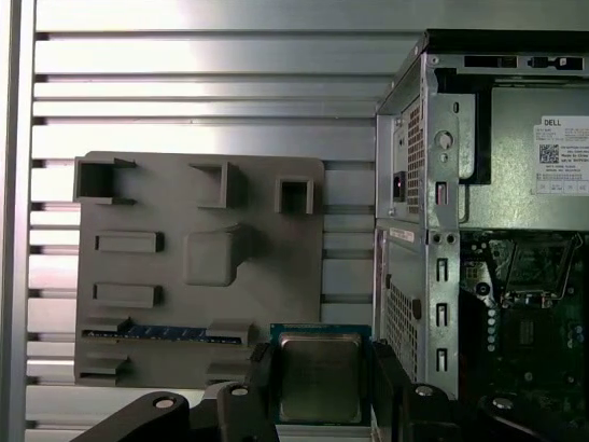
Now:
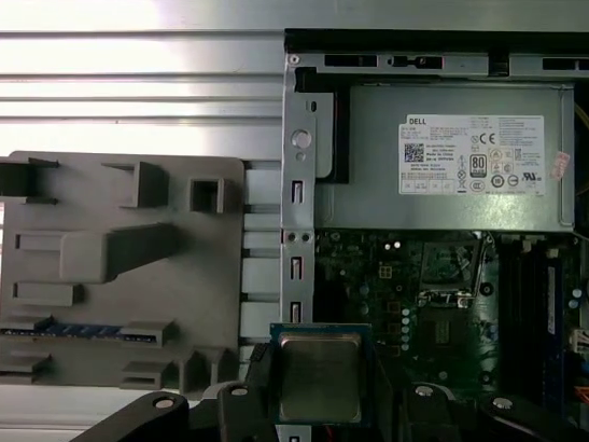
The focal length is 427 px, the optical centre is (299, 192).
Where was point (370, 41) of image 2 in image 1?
[512, 42]
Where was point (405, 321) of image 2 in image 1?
[491, 322]
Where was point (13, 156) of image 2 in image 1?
[92, 157]
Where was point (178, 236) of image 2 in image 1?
[257, 237]
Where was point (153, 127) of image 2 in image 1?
[230, 127]
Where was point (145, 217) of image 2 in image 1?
[224, 218]
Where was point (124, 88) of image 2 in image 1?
[200, 88]
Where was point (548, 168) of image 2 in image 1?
out of view
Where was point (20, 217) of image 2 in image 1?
[99, 218]
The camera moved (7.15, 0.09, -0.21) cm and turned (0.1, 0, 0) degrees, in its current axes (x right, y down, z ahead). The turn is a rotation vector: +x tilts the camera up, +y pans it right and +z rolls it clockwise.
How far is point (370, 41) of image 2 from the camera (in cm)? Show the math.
Same point in image 1: (512, 42)
Lens distortion: small
With the camera's turn undone = (512, 42) rotated by (-0.1, 0, 0) degrees = (512, 43)
Shift in x = 512 - 370 = 142 px
Pixels from centre = 512 - 299 = 213 px
Depth = (focal length * move right - pixels from centre * move ahead) / shift = (427 * 7.15 - 213 * (-0.21)) / 142 = (3053.05 - (-44.73)) / 142 = 3097.78 / 142 = 21.8 cm
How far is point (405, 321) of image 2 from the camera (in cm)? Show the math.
Same point in image 1: (491, 322)
Lens distortion: small
With the camera's turn undone = (491, 322) rotated by (-0.1, 0, 0) degrees = (491, 323)
Shift in x = 491 - 405 = 86 px
Pixels from centre = 491 - 299 = 192 px
Depth = (focal length * move right - pixels from centre * move ahead) / shift = (427 * 7.15 - 192 * (-0.21)) / 86 = (3053.05 - (-40.32)) / 86 = 3093.37 / 86 = 36.0 cm
